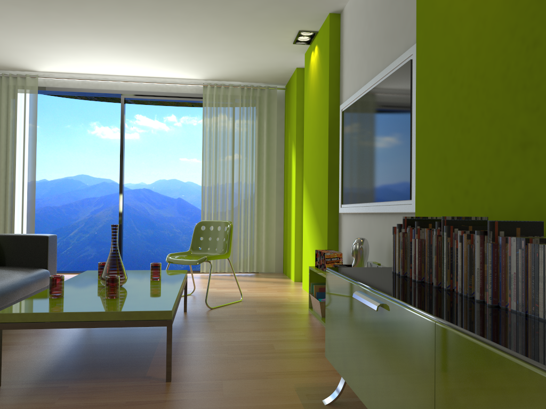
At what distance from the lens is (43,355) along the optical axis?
2.70m

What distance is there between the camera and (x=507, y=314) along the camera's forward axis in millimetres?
1170

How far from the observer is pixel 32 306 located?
2.37 meters

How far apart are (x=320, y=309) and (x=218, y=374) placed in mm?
1424

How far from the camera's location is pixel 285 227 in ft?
21.3

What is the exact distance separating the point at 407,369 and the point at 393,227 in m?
0.84

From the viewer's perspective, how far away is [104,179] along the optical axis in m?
12.2

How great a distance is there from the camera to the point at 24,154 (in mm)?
6078

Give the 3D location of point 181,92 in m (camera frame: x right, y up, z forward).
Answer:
(-1.26, 1.55, 6.51)

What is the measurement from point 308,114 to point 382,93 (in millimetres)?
2029

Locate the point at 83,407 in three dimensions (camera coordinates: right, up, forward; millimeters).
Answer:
(-796, -855, 1992)

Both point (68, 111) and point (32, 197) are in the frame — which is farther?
point (68, 111)

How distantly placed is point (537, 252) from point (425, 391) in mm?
429

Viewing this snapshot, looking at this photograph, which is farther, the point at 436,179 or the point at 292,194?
the point at 292,194

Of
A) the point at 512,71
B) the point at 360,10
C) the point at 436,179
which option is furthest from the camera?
the point at 360,10

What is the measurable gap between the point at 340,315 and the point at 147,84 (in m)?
5.38

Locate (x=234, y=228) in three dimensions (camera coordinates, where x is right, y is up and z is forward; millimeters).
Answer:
(-520, -331, 6444)

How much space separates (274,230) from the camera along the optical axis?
6494 mm

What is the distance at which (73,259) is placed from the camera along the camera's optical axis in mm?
11844

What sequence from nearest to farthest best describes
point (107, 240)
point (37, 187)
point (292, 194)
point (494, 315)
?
1. point (494, 315)
2. point (292, 194)
3. point (37, 187)
4. point (107, 240)

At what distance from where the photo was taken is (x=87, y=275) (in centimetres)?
355

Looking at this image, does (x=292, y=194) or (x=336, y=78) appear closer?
(x=336, y=78)

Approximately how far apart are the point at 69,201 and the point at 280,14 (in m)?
9.29
